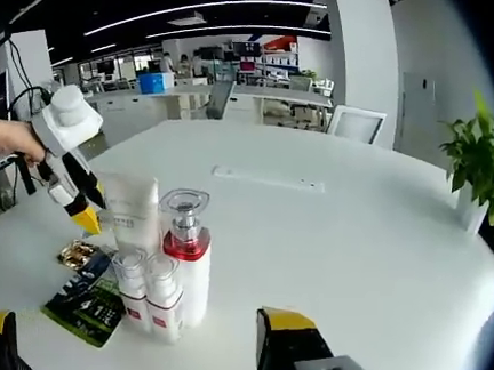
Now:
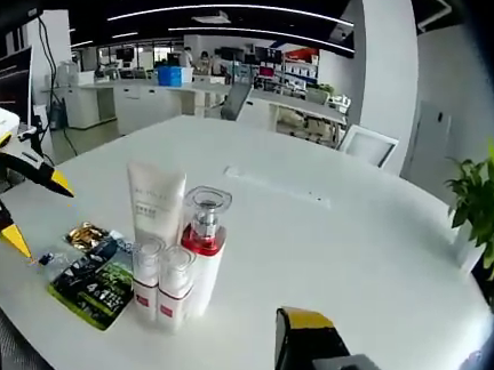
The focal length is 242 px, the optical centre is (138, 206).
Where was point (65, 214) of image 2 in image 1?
[53, 234]
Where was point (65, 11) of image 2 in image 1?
[42, 31]
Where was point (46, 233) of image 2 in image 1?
[37, 255]
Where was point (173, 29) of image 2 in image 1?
[150, 36]
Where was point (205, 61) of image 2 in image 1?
[185, 63]
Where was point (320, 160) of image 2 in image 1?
[309, 146]
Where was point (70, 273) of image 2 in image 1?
[63, 293]
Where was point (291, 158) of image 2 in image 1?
[279, 148]
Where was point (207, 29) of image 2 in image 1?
[184, 31]
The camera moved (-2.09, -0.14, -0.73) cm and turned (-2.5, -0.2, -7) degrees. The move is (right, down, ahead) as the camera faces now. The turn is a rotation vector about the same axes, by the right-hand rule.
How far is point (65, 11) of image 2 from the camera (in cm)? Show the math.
Match in image 1: (42, 31)
Lens distortion: too large to triangulate
Depth by eye ≈ 327.6 cm
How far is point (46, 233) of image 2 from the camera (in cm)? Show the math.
Match in image 1: (37, 255)
Lens distortion: too large to triangulate
Depth by eye ≈ 43.1 cm
